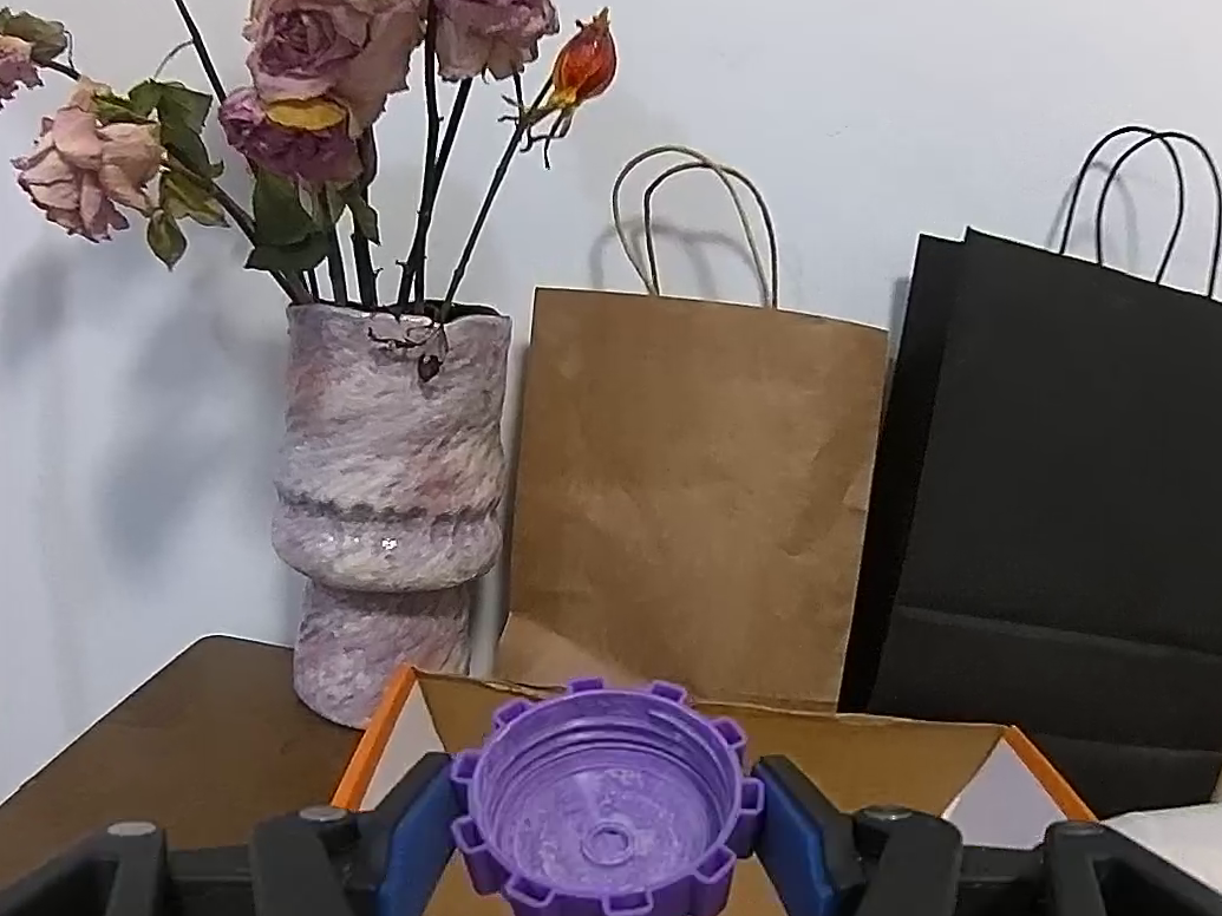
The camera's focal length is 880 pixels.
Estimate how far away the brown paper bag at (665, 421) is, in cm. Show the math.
Actual size ≈ 20.3 cm
Endpoints: (523, 407), (874, 443)
Size in the image = √((874 - 523)² + (443 - 407)²) = 353 px
Distance = focal length · actual size / size in the image = 880 · 20.3 / 353 = 50.6 cm
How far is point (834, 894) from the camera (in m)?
0.102
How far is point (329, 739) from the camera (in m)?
0.480
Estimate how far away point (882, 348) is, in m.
0.469
